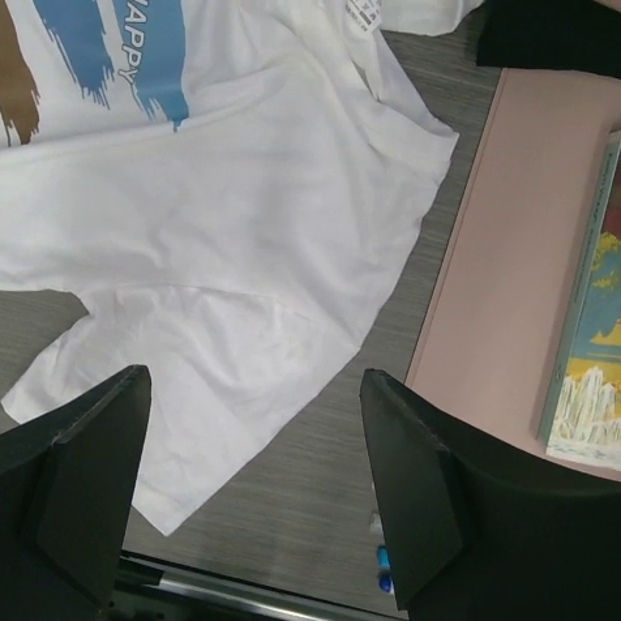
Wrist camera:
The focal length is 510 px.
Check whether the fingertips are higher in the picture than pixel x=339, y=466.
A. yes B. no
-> A.
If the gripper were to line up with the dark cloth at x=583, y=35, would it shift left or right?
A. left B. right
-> B.
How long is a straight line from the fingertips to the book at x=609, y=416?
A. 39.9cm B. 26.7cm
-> B.
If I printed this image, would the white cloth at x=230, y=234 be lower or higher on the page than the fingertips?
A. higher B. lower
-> A.
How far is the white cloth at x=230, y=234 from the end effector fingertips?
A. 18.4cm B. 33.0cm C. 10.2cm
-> A.
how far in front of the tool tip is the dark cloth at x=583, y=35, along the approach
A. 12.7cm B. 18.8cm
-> B.
